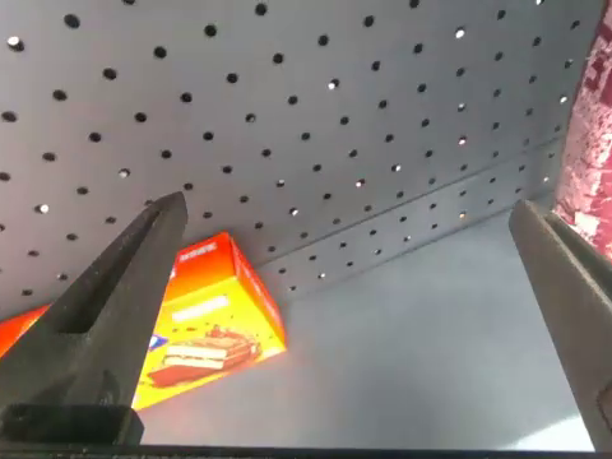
Figure out whether pixel 78,106 or the orange box at 207,313 is nearer the camera.
pixel 78,106
What's the camera's distance to pixel 33,64 in cm?
18.0 cm
Under 20 cm from the camera, pixel 22,287? True or false?
false
I'd like to know the distance between pixel 445,302 and pixel 482,235. Answer in cm.
7.0 cm
how far away is pixel 33,64 from the orange box at 207,313
Answer in cm.
15.4 cm
Can you tell me whether pixel 555,151 or pixel 126,379 is closer to the camera?
pixel 126,379
what depth is pixel 482,235 at
Answer in cm.
33.6 cm
